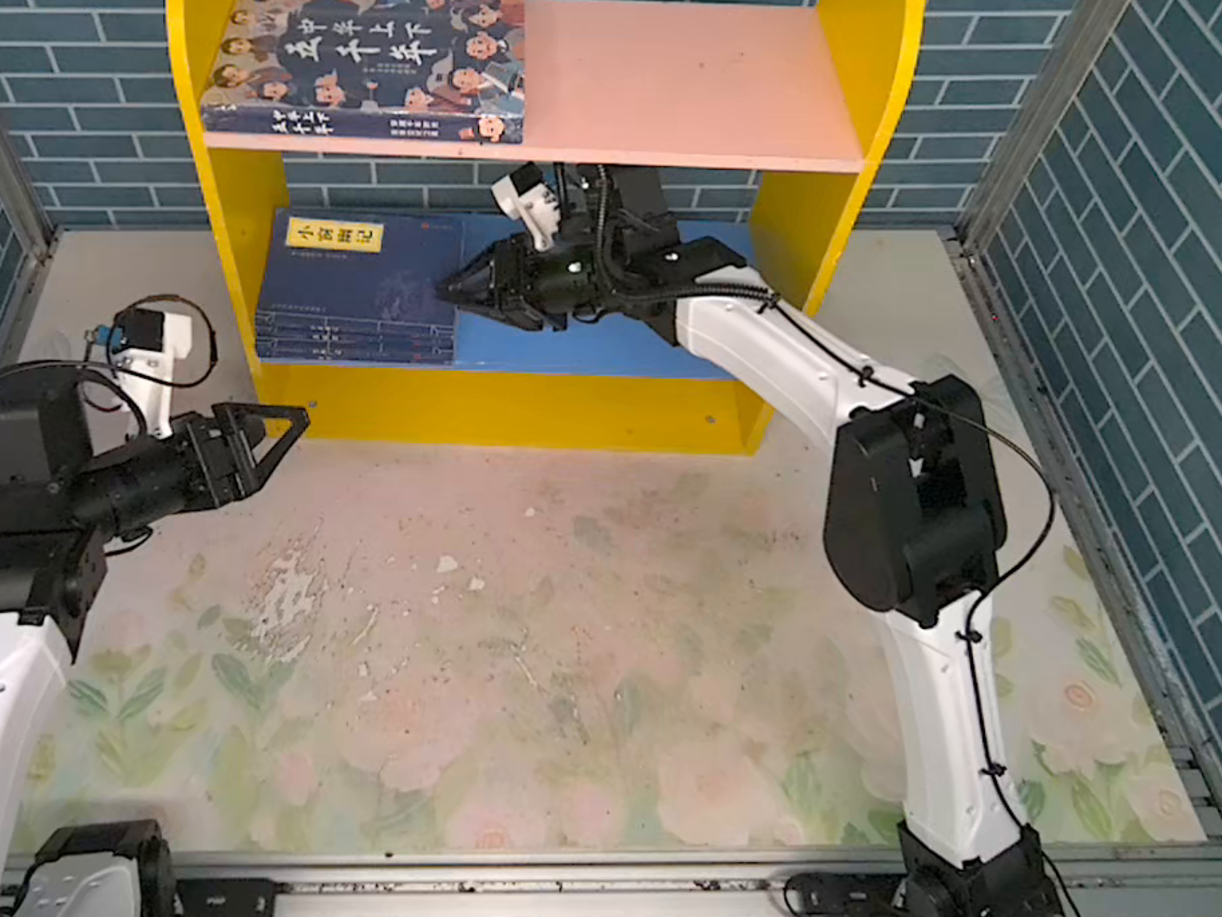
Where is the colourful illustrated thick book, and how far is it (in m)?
(327, 58), 0.757 m
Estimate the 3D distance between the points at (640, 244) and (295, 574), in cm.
46.1
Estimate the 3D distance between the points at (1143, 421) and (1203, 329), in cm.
12.3
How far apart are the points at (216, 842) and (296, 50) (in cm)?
63.8
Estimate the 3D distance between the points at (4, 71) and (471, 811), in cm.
91.8
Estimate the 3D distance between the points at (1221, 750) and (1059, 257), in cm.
51.3
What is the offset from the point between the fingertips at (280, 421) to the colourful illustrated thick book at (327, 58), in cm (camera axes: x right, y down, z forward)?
3.6, -27.9, -0.3
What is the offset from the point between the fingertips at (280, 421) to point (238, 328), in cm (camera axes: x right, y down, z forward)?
-6.8, -7.0, 15.3
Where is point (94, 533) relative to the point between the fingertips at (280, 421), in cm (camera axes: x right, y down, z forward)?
-8.1, 5.1, -16.4
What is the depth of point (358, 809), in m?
0.815
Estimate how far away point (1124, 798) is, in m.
0.817
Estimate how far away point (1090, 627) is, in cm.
91.9
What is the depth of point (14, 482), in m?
0.580
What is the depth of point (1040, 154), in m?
1.160
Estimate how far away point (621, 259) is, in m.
0.795
